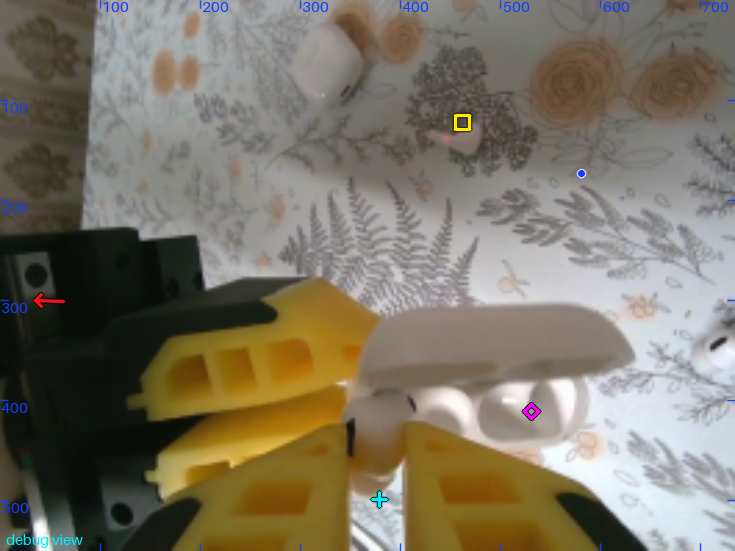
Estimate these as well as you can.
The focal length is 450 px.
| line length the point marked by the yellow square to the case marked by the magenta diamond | 18.1cm |
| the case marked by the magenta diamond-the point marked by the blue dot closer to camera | the case marked by the magenta diamond |
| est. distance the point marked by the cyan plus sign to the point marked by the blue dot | 24.3cm |
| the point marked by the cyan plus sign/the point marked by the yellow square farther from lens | the point marked by the cyan plus sign |
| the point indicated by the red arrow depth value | 11.1cm |
